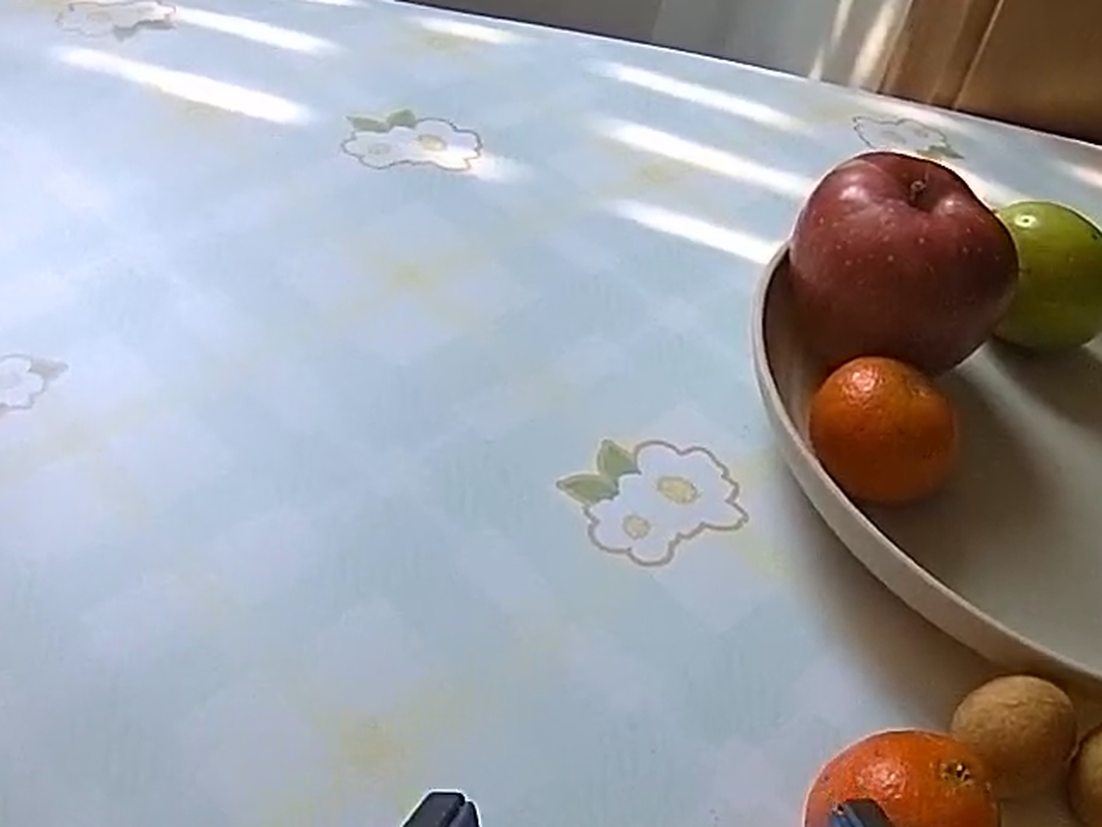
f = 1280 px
From the smaller round green fruit at (x=1072, y=279) to the glossy red apple at (x=901, y=257) it is 3.3 inches.
The glossy red apple at (x=901, y=257) is approximately 2.4 inches in width.
Given the glossy red apple at (x=901, y=257) and the smaller round green fruit at (x=1072, y=279), the farther one from the lens is the smaller round green fruit.
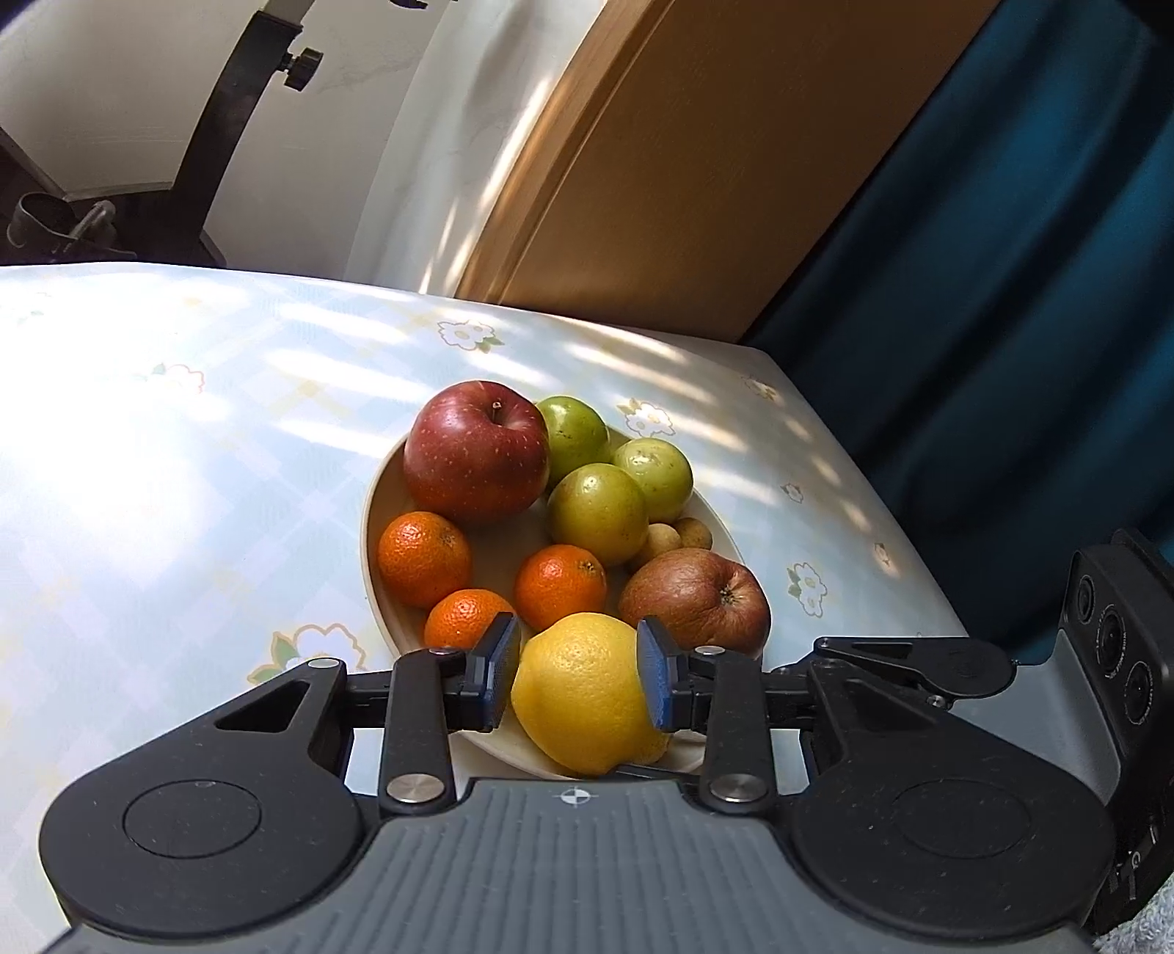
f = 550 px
From the fruit plate at (x=503, y=544) to the yellow lemon at (x=577, y=697) it is 3.8 inches.
The shiny red apple at (x=478, y=448) is approximately 2.3 inches in width.
Given the fruit plate at (x=503, y=544) and the yellow lemon at (x=577, y=697), the farther one from the lens is the fruit plate.
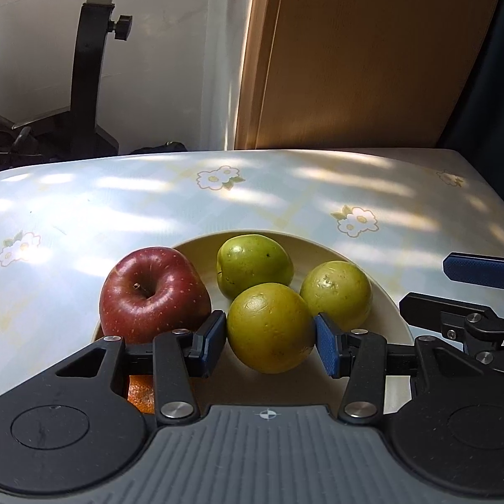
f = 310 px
From the smaller round green fruit at (x=248, y=260) to the plate at (x=233, y=382) it is 2.9 inches.
The yellow-green fruit at (x=270, y=323) is approximately 1.6 inches in width.
Given the red apple at (x=152, y=292) and the plate at (x=233, y=382), the farther one from the lens is the plate.
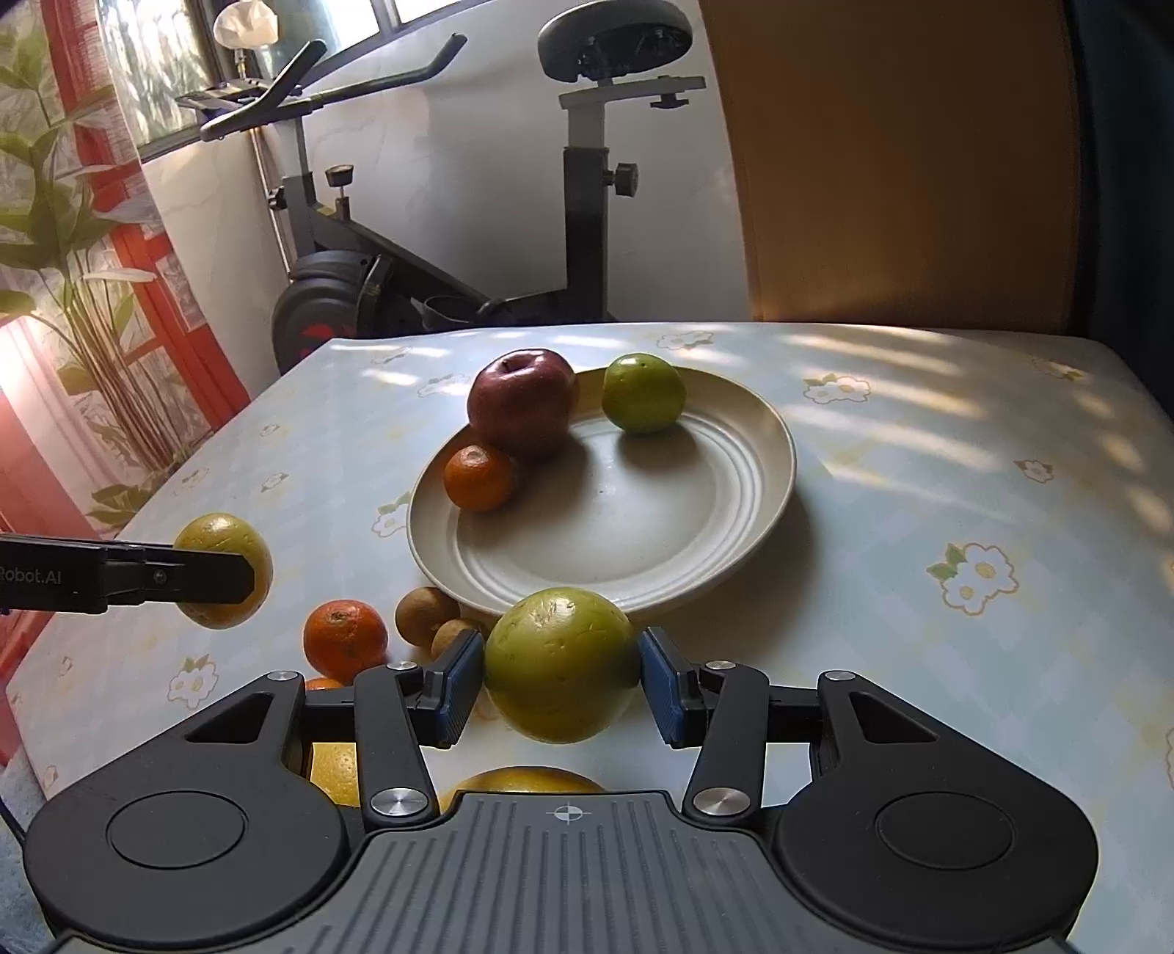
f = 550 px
From the red apple at (x=523, y=395) to the small orange at (x=478, y=475) it is 1.9 inches.
The small orange at (x=478, y=475) is approximately 1.5 inches in width.
